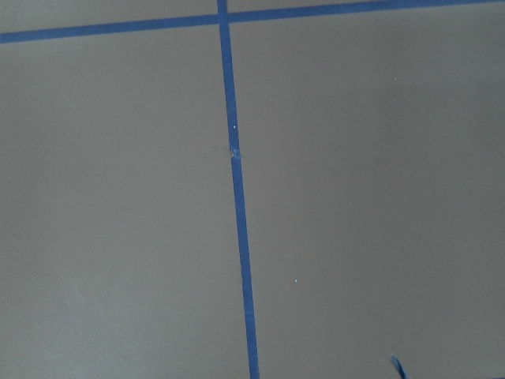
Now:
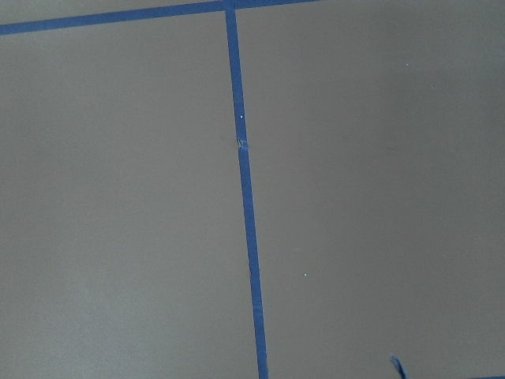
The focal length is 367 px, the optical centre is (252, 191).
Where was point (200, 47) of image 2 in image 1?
[195, 60]
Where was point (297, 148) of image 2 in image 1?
[288, 158]
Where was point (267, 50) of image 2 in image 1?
[260, 63]
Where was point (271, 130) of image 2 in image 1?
[263, 140]
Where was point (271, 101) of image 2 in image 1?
[264, 112]
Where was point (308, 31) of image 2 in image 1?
[300, 44]
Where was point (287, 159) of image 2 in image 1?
[279, 168]
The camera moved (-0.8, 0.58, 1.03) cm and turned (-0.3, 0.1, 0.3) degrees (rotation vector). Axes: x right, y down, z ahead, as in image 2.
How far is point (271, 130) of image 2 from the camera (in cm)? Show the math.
Match in image 1: (263, 140)
Lens distortion: small
With the camera's turn undone = (263, 140) rotated by (0.3, -0.1, -0.3) degrees = (262, 138)
Shift in x = 262 - 271 = -9 px, too small to triangulate
Depth by eye: about 35.1 cm
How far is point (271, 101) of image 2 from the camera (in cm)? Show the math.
Match in image 1: (264, 112)
Lens distortion: small
With the camera's turn undone = (264, 112) rotated by (0.3, -0.1, -0.3) degrees = (263, 110)
Shift in y = 110 - 101 = 9 px, too small to triangulate
Depth by eye: about 34.8 cm
